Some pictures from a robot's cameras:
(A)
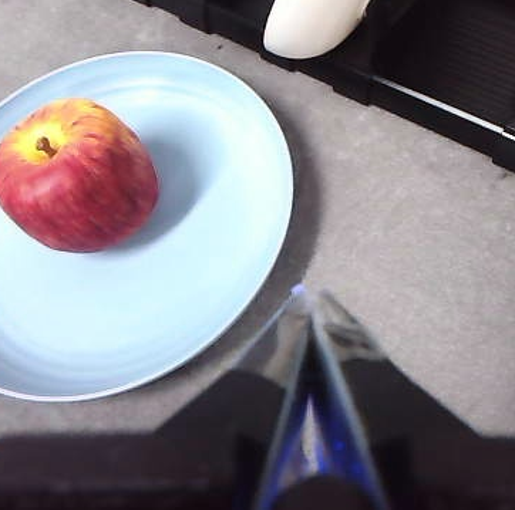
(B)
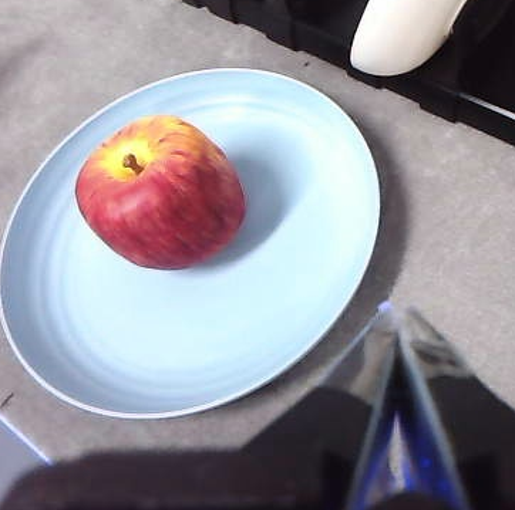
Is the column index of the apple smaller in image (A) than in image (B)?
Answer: yes
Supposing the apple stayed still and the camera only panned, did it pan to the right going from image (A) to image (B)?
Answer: no
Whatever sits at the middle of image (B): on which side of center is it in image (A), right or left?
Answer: left
